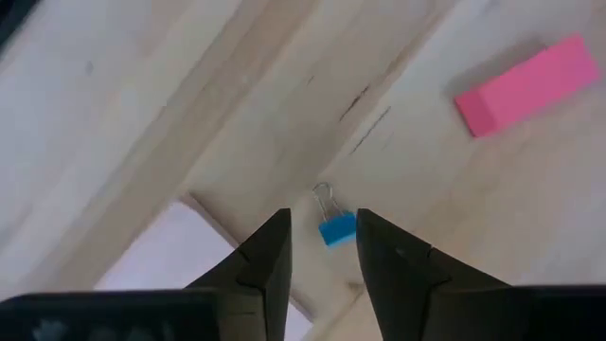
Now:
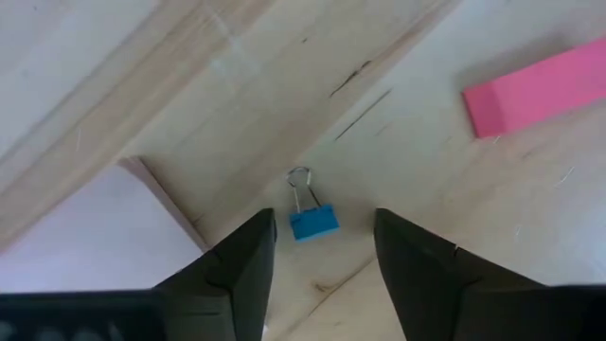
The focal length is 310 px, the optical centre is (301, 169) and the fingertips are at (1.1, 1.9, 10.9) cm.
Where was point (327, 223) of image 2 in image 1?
[349, 229]
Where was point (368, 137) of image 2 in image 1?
[377, 150]
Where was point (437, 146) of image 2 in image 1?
[439, 149]
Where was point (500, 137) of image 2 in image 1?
[494, 135]
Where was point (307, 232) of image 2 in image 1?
[334, 238]
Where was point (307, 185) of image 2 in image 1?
[330, 198]
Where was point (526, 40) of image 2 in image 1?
[505, 46]
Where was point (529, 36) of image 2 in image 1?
[507, 42]
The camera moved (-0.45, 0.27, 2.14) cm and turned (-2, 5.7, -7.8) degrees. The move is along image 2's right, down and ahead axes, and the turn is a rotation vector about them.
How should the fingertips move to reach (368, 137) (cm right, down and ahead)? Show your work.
Match in image 1: (377, 150)
Lens distortion: small
Without the rotation = (377, 150) rotated by (2, -5.7, 7.8) degrees = (348, 148)
Disparity in x = 348 - 368 = -20 px
Pixels from centre = 348 - 301 = 47 px
Depth = (focal length · move right - pixels from centre · move ahead) / disparity = (310 · (-0.45) - 47 · 2.14) / (-20) = (-139.5 - 100.58) / (-20) = -240.08 / (-20) = 12.0 cm
Right of the camera = (x - centre x) · depth / focal length = (368 - 301) · 12.0 / 310 = 2.6 cm
Down from the camera = (y - centre y) · depth / focal length = (137 - 169) · 12.0 / 310 = -1.2 cm
Offset = (right, down, depth) - fingertips = (2.6, -1.2, 12.0) - (1.1, 1.9, 10.9) = (1.5, -3.1, 1.1) cm
Between the fingers? no
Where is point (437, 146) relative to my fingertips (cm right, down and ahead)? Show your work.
Match in image 1: (439, 149)
Lens distortion: small
Without the rotation = (439, 149) rotated by (2, -5.7, 7.8) degrees = (406, 155)
Disparity in x = 406 - 437 = -31 px
Pixels from centre = 406 - 301 = 105 px
Depth = (focal length · move right - pixels from centre · move ahead) / disparity = (310 · (-0.45) - 105 · 2.14) / (-31) = (-139.5 - 224.7) / (-31) = -364.2 / (-31) = 11.7 cm
Right of the camera = (x - centre x) · depth / focal length = (437 - 301) · 11.7 / 310 = 5.1 cm
Down from the camera = (y - centre y) · depth / focal length = (146 - 169) · 11.7 / 310 = -0.9 cm
Offset = (right, down, depth) - fingertips = (5.1, -0.9, 11.7) - (1.1, 1.9, 10.9) = (4.0, -2.8, 0.8) cm
Between the fingers? no
